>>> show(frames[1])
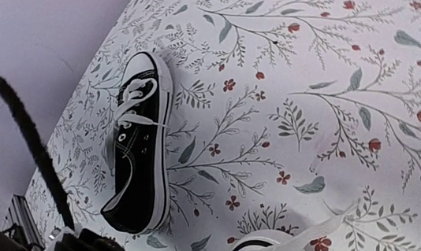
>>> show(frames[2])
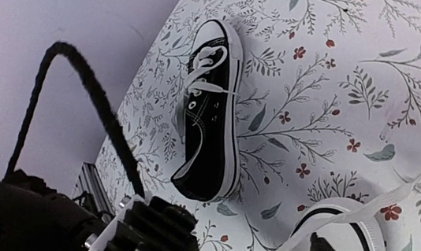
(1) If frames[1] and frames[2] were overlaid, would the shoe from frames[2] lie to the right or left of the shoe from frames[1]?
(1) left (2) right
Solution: 2
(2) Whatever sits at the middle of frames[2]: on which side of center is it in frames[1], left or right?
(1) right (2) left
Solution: 2
